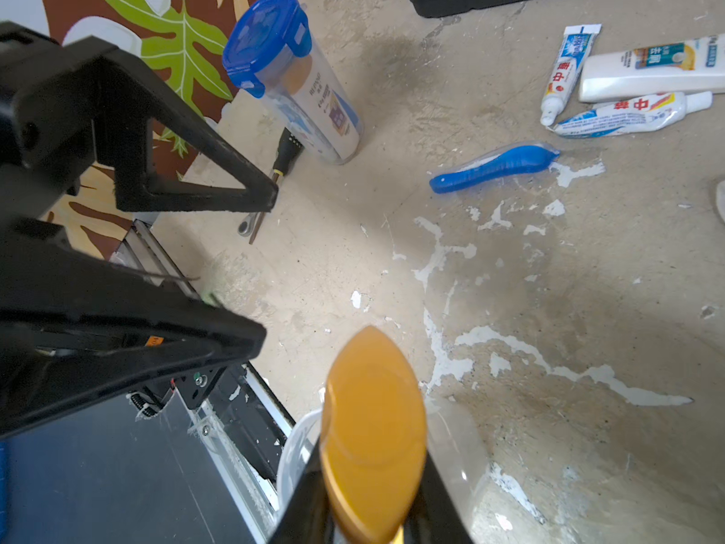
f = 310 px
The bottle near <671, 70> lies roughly 31.8 cm from the fingertips.
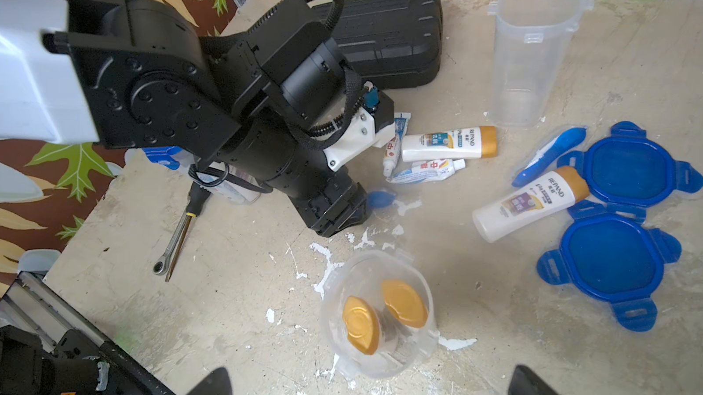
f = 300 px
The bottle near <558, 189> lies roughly 31.6 cm from the fingertips.
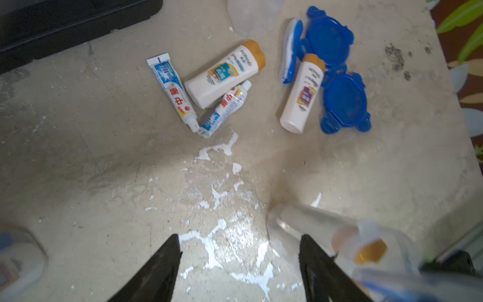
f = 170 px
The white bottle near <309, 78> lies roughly 24.2 cm from the fingertips.
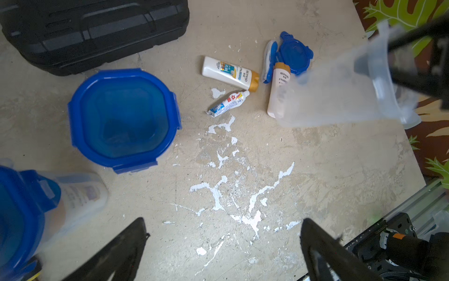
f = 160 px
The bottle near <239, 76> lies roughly 28.0 cm from the fingertips.
